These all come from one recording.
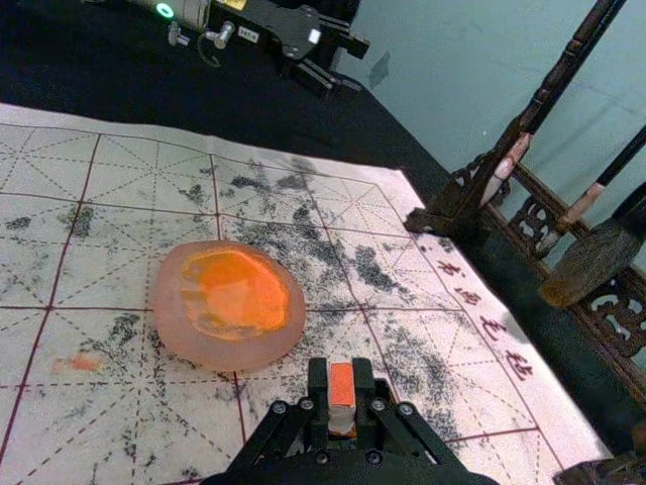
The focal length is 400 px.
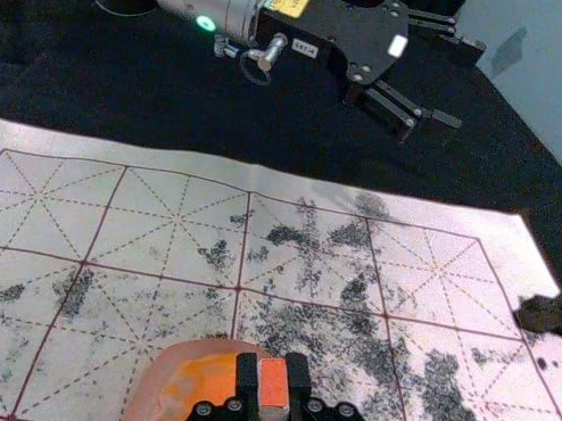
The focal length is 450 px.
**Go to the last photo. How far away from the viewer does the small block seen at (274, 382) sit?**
By my estimate, the small block seen at (274, 382) is 149 mm from the camera.

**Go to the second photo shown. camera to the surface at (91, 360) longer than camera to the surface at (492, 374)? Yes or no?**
No.

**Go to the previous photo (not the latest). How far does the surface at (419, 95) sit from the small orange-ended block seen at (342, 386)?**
The small orange-ended block seen at (342, 386) and the surface at (419, 95) sit about 637 mm from each other.

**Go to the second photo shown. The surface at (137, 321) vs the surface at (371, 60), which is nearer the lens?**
Looking at the surface at (137, 321) and the surface at (371, 60), the camera sits closer to the surface at (137, 321).

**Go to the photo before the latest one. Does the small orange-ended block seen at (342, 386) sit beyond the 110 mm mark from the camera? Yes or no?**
Yes.

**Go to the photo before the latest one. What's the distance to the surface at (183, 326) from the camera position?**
By my estimate, the surface at (183, 326) is 222 mm from the camera.

